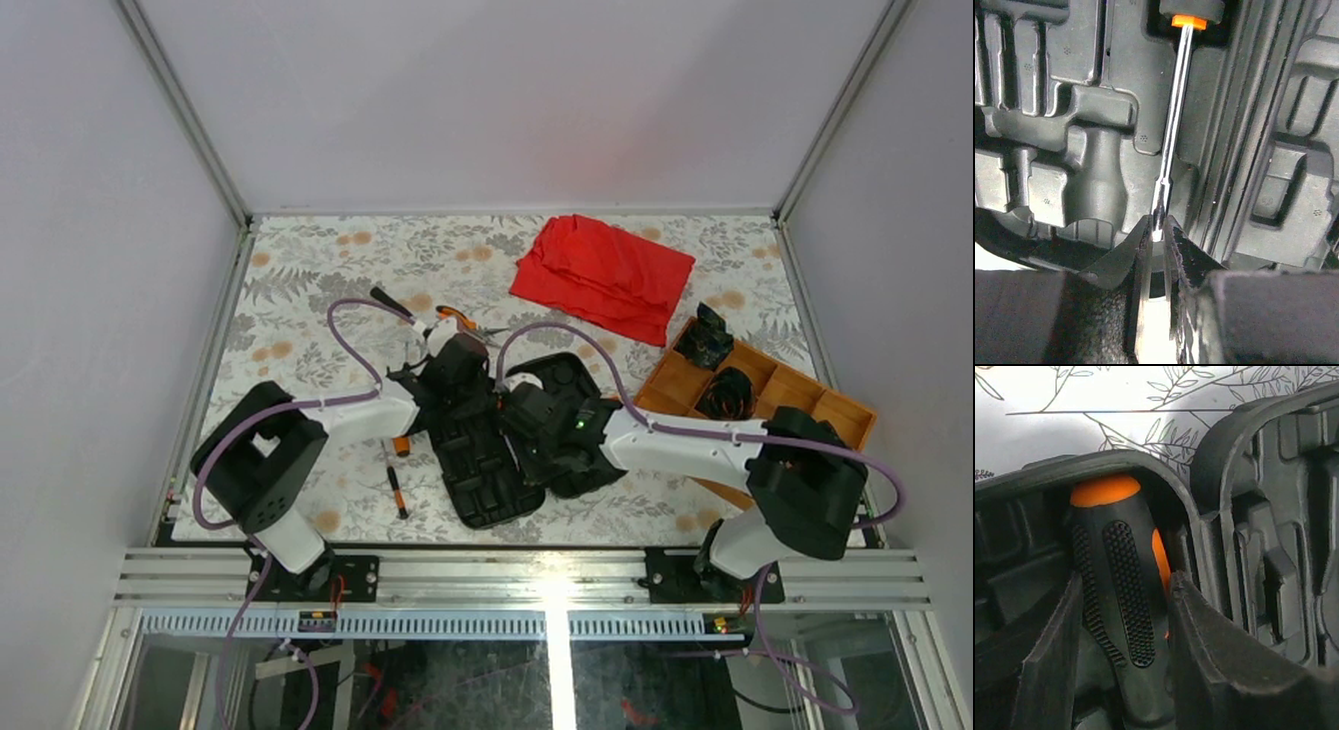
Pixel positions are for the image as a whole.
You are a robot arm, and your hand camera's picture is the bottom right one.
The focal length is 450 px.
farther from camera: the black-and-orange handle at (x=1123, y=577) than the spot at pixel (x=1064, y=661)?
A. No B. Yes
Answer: B
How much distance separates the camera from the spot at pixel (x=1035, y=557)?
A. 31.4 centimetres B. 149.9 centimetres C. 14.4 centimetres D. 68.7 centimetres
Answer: C
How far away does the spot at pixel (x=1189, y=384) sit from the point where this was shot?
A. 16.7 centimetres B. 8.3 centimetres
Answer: A
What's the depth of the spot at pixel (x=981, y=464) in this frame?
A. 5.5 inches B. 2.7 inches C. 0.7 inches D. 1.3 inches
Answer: A
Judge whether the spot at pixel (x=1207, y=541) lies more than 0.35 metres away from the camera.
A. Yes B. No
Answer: B
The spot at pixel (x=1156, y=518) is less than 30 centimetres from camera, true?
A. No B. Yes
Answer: B
